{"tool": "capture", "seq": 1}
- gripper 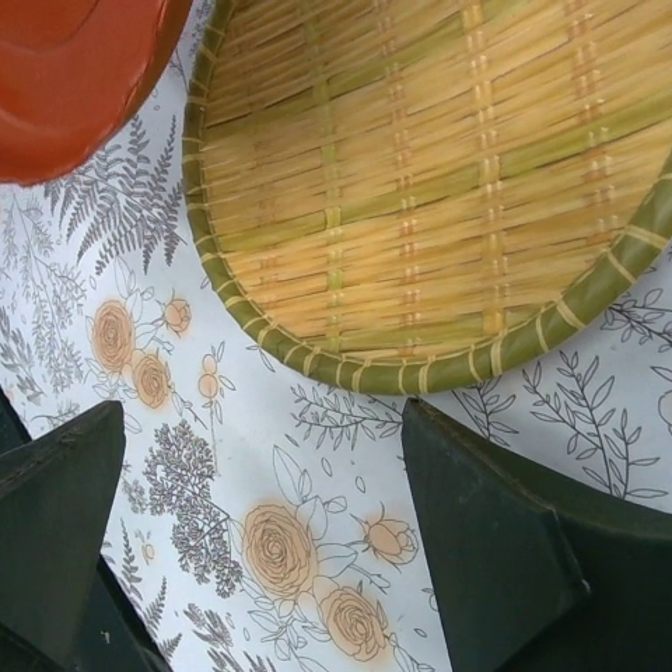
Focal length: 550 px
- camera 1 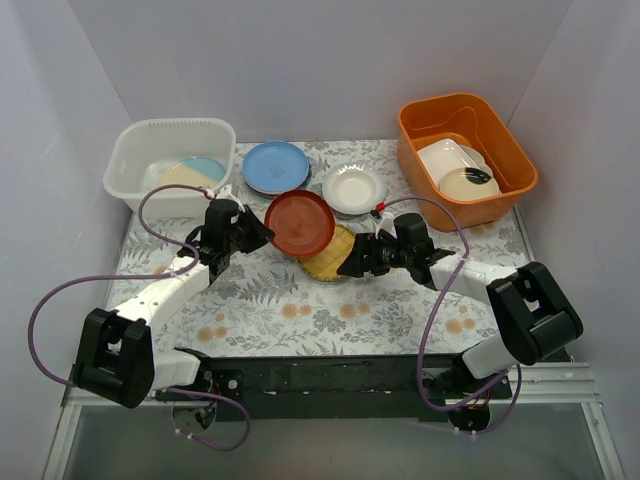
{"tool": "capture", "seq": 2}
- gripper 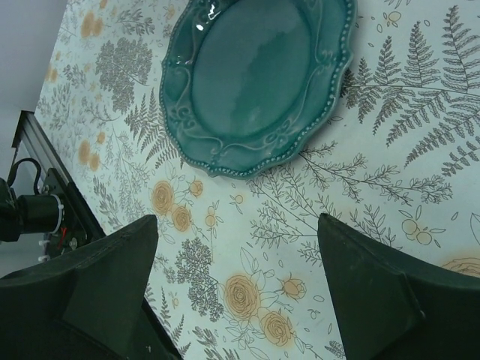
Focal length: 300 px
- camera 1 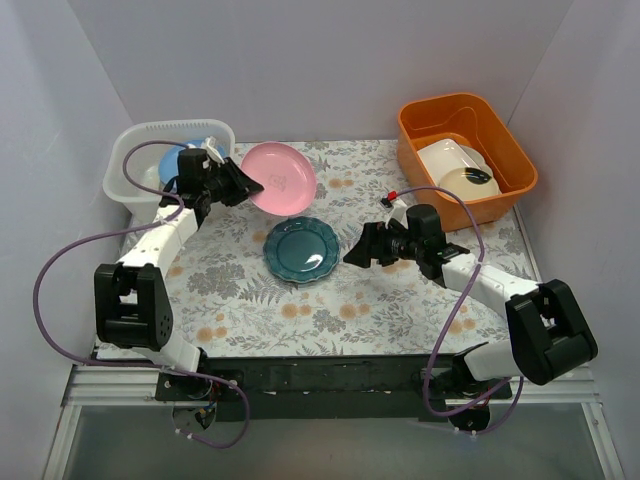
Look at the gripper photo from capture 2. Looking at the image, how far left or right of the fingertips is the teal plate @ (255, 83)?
Right: 1.4 cm
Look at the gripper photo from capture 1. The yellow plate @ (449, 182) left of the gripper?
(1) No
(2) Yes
1
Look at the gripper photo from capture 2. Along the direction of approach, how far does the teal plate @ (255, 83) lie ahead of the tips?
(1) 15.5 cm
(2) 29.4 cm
1
